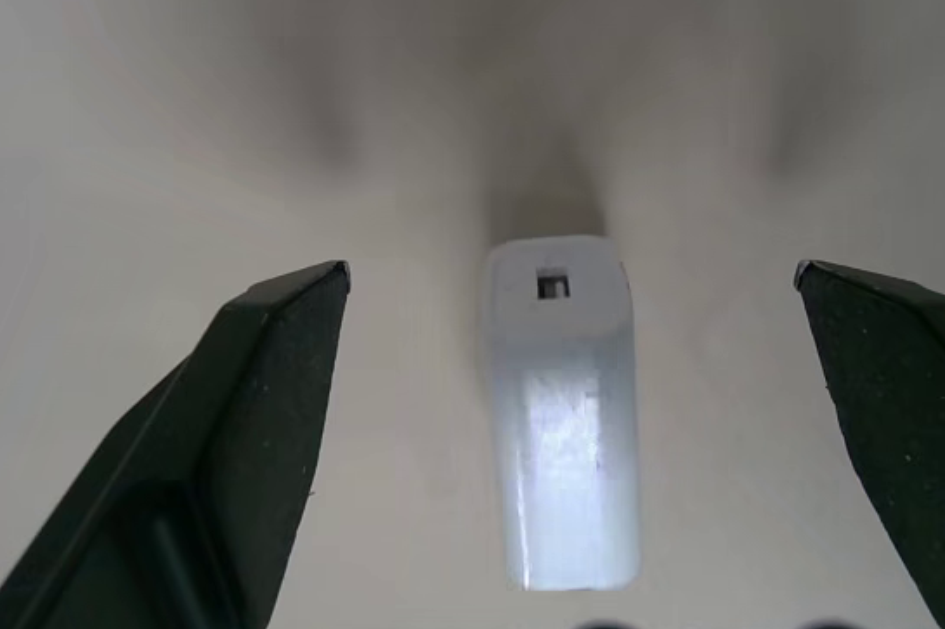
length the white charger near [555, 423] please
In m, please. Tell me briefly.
Approximately 0.058 m.
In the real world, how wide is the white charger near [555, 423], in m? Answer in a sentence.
I'd put it at 0.022 m.
